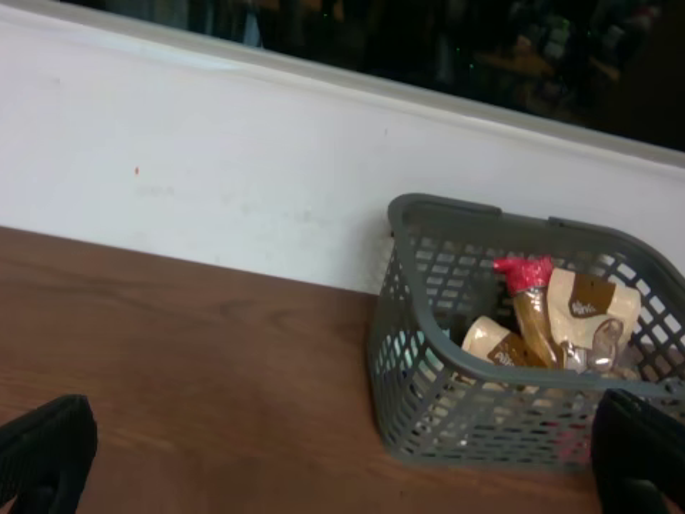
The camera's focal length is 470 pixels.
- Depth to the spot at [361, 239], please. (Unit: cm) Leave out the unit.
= 80.6
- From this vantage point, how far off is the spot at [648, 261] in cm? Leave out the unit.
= 70.7
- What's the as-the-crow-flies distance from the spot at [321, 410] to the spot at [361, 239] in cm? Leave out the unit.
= 29.3
